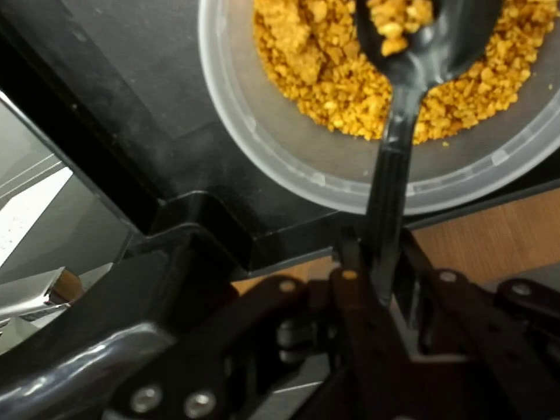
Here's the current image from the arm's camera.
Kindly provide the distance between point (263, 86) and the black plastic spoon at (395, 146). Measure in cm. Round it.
Looks like 5 centimetres.

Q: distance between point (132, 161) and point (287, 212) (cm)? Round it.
It's about 8 centimetres.

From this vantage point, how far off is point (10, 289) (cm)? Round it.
About 39 centimetres from the camera.

